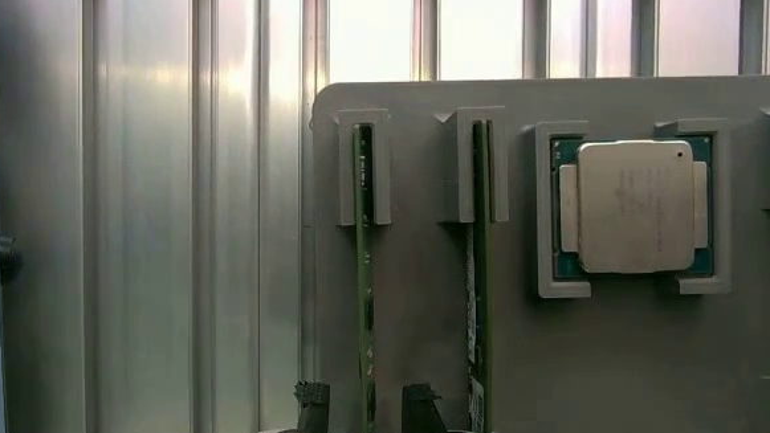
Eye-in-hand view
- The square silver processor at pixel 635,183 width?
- Something like 3.8 centimeters.
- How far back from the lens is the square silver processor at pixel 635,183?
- Looks like 16.7 centimeters.
